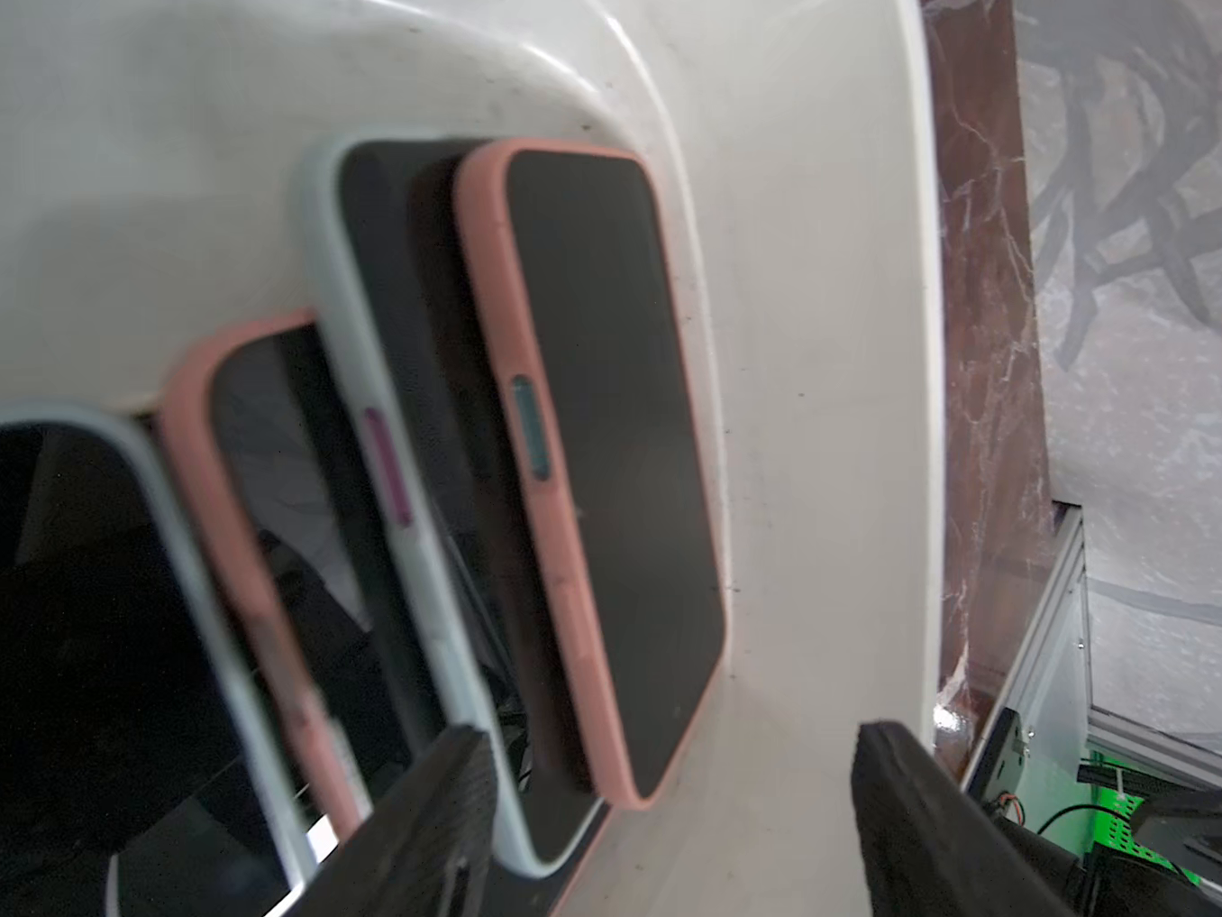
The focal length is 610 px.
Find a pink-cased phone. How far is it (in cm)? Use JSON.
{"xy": [589, 304], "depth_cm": 12.9}
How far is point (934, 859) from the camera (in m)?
0.07
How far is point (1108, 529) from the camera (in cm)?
59.4
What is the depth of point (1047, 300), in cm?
52.0
